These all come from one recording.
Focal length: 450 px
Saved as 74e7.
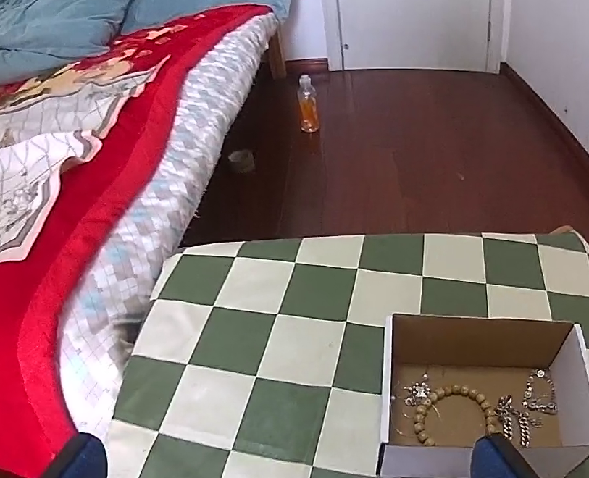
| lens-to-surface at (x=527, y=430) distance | 33.3 cm |
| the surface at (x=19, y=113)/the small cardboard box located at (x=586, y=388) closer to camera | the small cardboard box located at (x=586, y=388) |
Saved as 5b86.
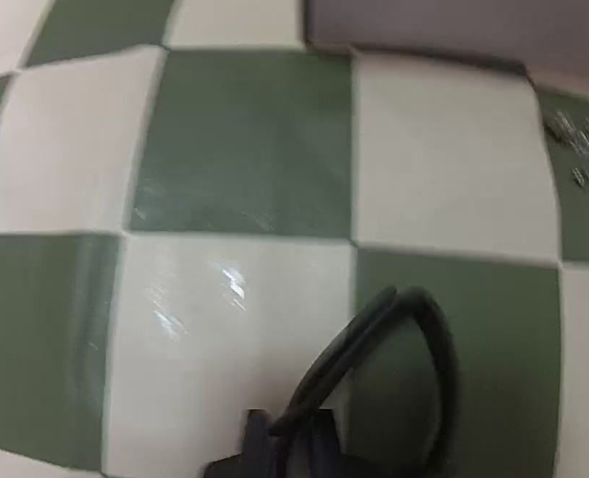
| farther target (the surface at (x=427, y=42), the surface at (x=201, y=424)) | the surface at (x=427, y=42) |
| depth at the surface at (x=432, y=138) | 15.2 cm |
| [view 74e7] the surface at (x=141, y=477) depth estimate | 34.2 cm |
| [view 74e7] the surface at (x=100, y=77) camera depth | 124.3 cm |
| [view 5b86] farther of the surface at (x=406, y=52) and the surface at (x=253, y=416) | the surface at (x=406, y=52) |
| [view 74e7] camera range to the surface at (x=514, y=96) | 195.0 cm |
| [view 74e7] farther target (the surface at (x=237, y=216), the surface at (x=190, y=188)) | the surface at (x=237, y=216) |
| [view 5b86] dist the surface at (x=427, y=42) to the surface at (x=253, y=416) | 14.9 cm |
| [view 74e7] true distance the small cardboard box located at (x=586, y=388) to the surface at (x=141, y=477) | 39.8 cm |
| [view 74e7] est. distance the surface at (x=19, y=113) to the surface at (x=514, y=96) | 210.1 cm |
